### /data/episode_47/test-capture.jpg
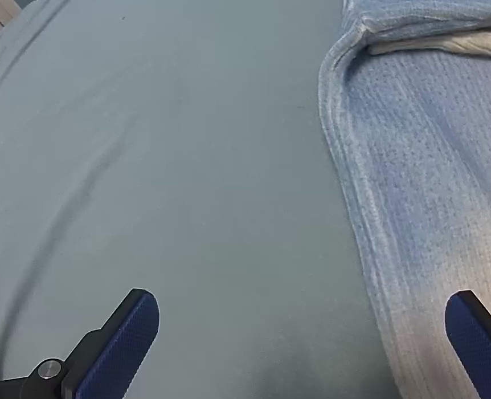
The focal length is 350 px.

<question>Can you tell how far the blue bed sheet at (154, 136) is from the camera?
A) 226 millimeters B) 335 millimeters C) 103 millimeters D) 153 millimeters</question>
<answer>B)</answer>
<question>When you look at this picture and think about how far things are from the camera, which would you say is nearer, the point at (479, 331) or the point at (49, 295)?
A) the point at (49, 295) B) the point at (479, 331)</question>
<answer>B)</answer>
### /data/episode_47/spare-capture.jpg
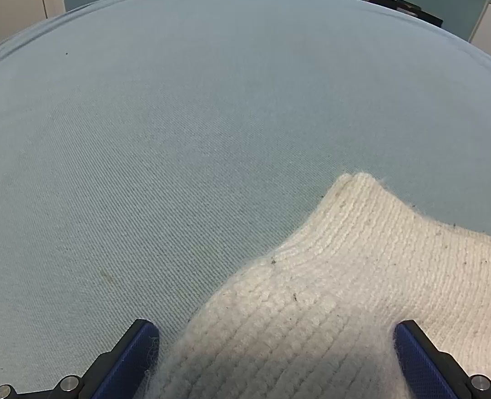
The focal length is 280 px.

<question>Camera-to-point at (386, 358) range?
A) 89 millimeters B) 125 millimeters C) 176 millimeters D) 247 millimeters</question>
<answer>A)</answer>
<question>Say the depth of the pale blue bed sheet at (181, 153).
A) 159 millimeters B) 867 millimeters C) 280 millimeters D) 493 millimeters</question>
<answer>A)</answer>
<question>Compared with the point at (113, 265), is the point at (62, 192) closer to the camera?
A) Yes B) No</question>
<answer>B)</answer>
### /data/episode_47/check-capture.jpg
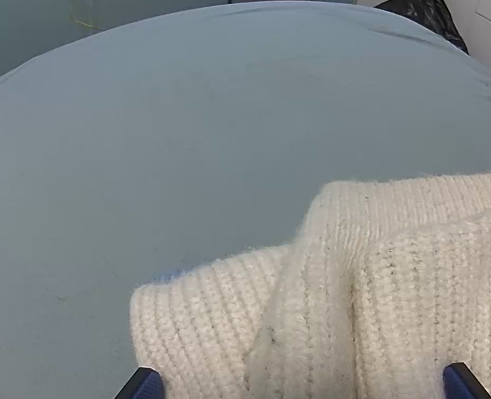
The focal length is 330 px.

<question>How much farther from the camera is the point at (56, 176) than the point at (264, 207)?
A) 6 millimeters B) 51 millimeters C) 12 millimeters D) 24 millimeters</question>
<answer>B)</answer>
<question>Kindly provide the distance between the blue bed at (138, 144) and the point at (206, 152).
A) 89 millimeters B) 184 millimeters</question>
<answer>A)</answer>
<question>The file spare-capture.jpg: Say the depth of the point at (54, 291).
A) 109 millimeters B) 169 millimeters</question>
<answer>A)</answer>
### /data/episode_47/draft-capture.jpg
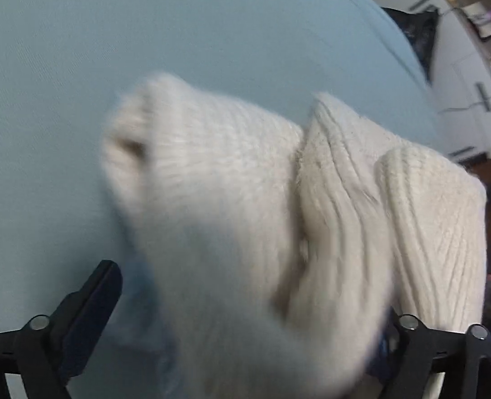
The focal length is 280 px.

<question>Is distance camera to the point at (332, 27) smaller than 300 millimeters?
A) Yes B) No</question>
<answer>B)</answer>
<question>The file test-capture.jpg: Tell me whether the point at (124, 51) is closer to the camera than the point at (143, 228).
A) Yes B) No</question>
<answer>B)</answer>
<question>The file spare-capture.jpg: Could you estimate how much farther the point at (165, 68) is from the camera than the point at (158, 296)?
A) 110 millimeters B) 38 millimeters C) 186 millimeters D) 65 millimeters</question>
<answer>A)</answer>
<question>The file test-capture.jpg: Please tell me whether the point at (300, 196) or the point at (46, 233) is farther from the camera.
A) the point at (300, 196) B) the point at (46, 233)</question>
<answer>B)</answer>
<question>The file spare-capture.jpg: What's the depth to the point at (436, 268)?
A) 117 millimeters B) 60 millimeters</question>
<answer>A)</answer>
